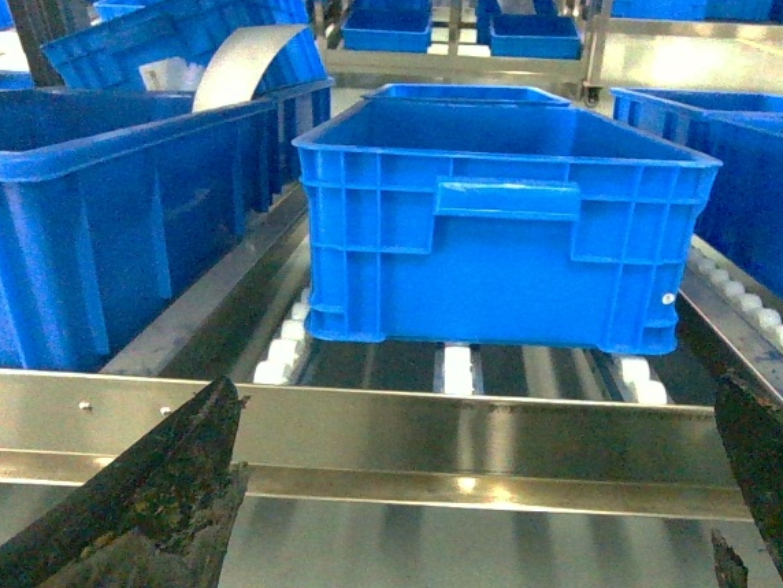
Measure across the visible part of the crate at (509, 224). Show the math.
Real span ≈ 28.8 cm
Endpoints: (310, 216), (692, 233)
Apparent span = √((692 - 310)² + (233 - 216)²) = 382 px
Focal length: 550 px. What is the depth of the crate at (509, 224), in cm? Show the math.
Depth = focal length × real span / apparent span = 550 × 28.8 / 382 = 41.5 cm
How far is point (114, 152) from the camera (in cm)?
38.7
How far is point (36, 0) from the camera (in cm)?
94.2
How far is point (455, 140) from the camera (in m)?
0.79
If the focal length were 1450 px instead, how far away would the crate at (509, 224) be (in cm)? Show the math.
Depth = focal length × real span / apparent span = 1450 × 28.8 / 382 = 109.3 cm
